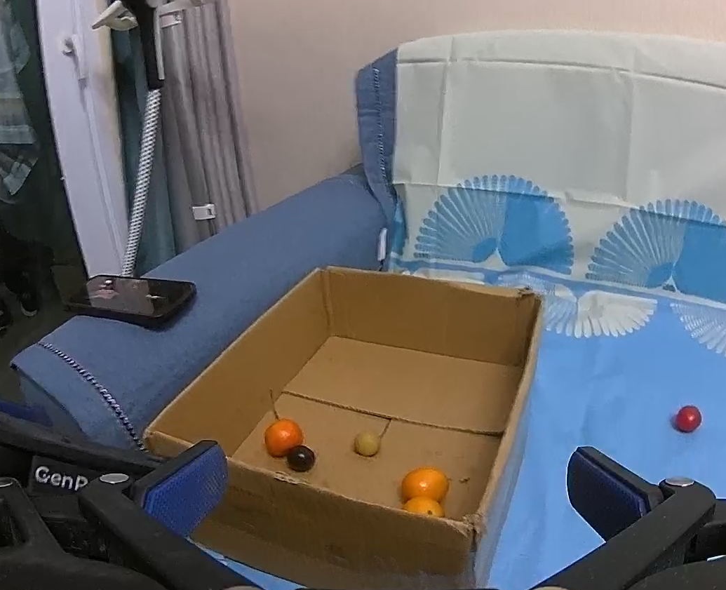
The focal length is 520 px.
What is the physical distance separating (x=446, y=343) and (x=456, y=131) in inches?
15.22

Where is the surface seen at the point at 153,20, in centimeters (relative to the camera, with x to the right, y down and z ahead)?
(-38.6, -50.0, 80.9)

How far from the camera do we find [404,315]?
645mm

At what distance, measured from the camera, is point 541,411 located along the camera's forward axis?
575 mm

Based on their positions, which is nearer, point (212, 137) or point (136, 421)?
point (136, 421)

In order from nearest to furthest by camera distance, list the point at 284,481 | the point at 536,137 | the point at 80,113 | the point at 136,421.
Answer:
the point at 284,481 → the point at 136,421 → the point at 536,137 → the point at 80,113

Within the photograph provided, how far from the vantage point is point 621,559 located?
0.201ft

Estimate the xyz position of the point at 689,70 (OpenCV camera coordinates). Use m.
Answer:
(0.490, -0.353, 0.637)

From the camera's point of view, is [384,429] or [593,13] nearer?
[384,429]

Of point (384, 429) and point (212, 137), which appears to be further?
point (212, 137)

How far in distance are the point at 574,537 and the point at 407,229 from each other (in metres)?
0.601

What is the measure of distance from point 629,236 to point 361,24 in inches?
26.84

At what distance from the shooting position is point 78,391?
421 mm

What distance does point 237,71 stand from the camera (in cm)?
118.9

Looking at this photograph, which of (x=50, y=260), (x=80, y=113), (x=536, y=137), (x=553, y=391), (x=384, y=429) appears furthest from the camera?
(x=50, y=260)

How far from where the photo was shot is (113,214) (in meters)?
1.195

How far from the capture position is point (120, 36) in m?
0.928

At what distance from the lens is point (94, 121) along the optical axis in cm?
109.8

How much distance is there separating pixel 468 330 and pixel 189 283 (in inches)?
12.78

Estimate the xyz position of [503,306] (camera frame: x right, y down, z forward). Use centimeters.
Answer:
(16.0, 1.3, 58.3)

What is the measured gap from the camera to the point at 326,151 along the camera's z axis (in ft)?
3.854

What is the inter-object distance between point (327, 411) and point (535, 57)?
622 mm

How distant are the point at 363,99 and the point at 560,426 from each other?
25.03 inches
